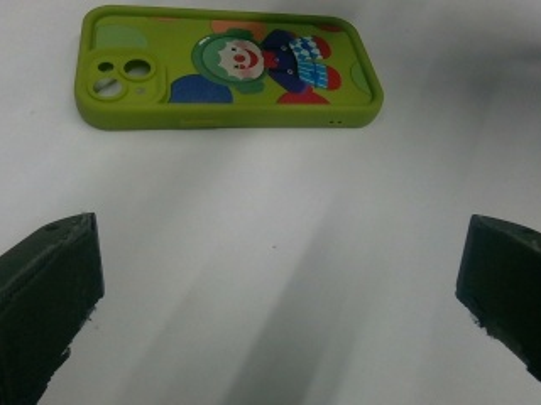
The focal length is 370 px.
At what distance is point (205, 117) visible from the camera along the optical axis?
0.168 meters

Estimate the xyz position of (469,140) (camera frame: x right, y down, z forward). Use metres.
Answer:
(0.109, -0.034, 0.208)

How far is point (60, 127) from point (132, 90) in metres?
0.037

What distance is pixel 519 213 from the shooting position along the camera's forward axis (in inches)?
7.45

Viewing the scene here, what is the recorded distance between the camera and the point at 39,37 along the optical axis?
18.3 cm

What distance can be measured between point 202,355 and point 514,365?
0.400 feet

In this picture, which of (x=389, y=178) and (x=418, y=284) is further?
(x=389, y=178)

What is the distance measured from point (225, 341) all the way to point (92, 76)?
130 millimetres

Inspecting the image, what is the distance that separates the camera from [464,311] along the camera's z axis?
0.156 meters

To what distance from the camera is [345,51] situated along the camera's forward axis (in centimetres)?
20.8

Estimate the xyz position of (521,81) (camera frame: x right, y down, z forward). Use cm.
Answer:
(16.2, -7.8, 24.6)

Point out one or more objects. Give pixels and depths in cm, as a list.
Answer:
- case [227, 70]: 18.2 cm

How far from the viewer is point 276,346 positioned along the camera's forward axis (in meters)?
0.133

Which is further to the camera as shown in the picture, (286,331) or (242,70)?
(242,70)

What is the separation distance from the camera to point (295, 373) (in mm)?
130

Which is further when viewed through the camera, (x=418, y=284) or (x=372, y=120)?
(x=372, y=120)

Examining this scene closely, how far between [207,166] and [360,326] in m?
0.093

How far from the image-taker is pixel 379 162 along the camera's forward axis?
0.614ft
